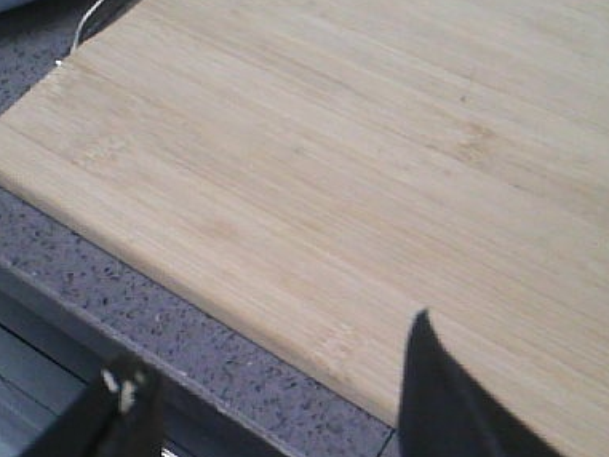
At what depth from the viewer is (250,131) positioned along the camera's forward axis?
0.34 metres

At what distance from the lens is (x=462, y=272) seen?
0.30 metres

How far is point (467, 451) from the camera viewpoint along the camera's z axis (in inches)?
3.38

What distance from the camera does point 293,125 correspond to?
34.4 cm

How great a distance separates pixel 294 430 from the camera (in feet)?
0.94

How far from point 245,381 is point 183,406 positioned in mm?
32

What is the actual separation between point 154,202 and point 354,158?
0.282 ft

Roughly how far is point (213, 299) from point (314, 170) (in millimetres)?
72

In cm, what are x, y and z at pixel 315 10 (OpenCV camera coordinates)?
(0.6, -10.7, 38.4)

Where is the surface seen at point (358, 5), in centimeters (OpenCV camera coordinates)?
(2.7, -11.0, 38.6)

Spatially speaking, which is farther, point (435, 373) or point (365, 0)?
point (365, 0)

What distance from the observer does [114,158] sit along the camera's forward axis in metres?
0.34

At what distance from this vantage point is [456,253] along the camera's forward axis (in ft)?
1.01

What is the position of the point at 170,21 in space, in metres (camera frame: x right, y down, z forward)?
(-0.066, -0.102, 0.380)

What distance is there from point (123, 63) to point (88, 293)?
4.55 inches

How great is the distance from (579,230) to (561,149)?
1.60 inches

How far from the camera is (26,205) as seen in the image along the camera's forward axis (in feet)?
1.11

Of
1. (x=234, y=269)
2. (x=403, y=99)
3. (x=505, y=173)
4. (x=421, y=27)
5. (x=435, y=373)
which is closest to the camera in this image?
(x=435, y=373)

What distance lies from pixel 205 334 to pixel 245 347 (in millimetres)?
17

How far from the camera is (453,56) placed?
1.201 feet

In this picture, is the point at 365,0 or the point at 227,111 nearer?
the point at 227,111

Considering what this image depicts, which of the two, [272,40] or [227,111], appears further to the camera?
[272,40]

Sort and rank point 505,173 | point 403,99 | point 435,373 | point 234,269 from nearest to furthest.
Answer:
point 435,373, point 234,269, point 505,173, point 403,99
